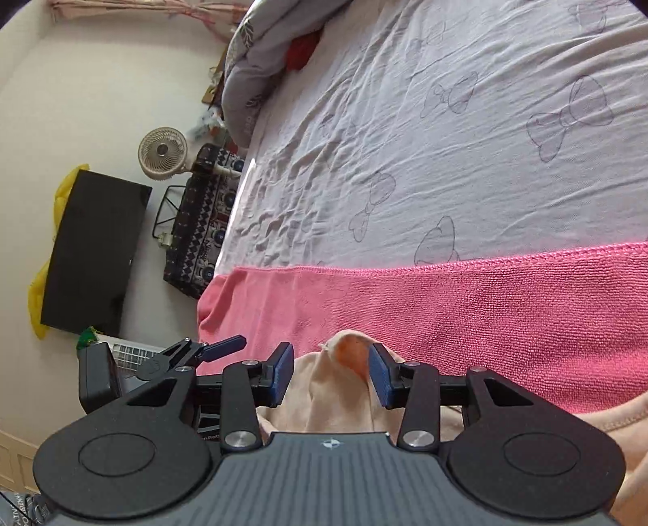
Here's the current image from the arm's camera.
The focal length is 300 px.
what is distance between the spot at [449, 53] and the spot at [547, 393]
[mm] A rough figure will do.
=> Roughly 245 millimetres
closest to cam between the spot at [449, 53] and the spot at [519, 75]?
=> The spot at [519, 75]
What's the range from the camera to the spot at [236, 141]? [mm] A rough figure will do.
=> Roughly 920 millimetres
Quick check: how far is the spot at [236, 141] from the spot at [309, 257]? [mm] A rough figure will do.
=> Roughly 820 millimetres
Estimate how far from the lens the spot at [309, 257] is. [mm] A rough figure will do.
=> Roughly 299 millimetres
